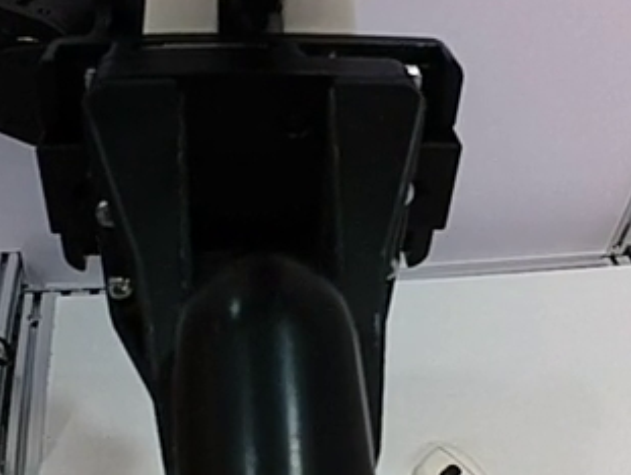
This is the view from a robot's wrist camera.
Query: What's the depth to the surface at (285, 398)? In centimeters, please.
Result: I'd say 7.6 cm.
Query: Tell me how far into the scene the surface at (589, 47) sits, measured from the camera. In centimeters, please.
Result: About 64.7 cm.
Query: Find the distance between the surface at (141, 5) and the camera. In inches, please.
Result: Estimated at 8.6 in.
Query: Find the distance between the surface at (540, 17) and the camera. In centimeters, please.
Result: 61.7 cm.
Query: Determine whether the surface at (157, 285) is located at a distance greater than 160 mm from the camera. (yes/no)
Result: no
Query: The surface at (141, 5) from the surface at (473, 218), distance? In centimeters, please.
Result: Around 60.9 cm, point to point.
